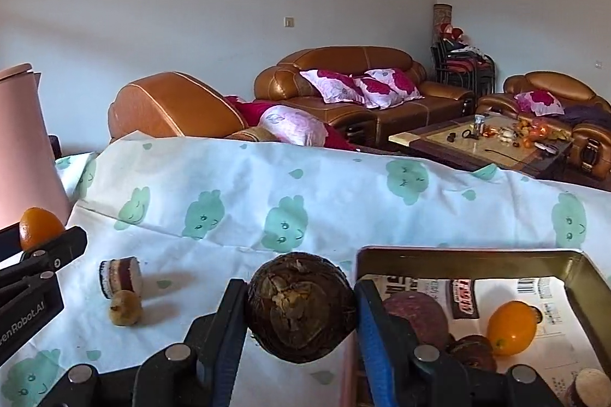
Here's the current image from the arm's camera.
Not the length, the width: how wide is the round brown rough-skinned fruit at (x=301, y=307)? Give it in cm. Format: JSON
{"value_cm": 3.6}
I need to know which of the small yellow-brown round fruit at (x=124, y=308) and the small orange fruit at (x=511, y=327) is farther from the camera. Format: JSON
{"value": "small yellow-brown round fruit"}
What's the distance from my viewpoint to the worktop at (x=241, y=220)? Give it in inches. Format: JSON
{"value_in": 13.4}
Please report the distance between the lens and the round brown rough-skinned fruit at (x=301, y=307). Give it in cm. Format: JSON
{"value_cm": 10.0}
